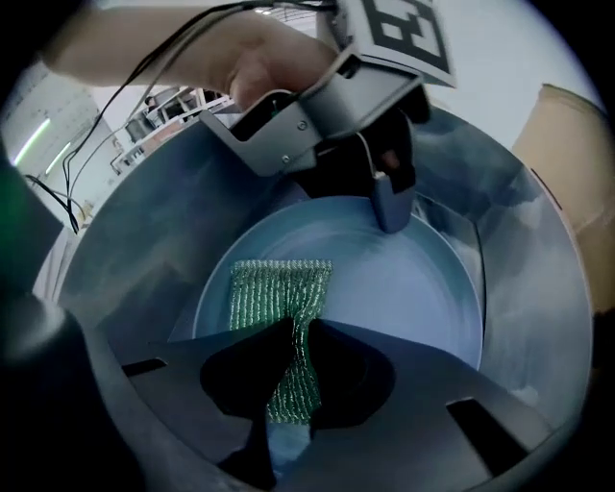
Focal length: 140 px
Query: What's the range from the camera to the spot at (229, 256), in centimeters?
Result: Approx. 11.2 centimeters
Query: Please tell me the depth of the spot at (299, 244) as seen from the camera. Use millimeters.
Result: Approx. 132 millimeters
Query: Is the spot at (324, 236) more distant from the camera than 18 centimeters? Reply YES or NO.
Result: NO
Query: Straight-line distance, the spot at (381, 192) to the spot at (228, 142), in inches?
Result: Approx. 3.9 inches
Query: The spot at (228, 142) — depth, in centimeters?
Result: Approx. 6.6 centimeters
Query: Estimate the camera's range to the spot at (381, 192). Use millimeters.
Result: Approx. 88 millimeters
